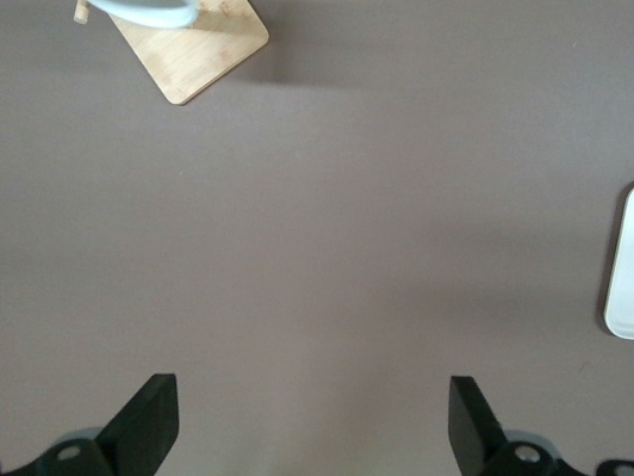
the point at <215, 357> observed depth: 27 inches.
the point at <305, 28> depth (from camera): 24 inches.
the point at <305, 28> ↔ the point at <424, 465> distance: 25 inches.
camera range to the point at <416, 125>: 24 inches.
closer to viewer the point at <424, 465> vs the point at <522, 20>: The point at <522, 20>.
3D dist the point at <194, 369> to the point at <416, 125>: 18 inches.
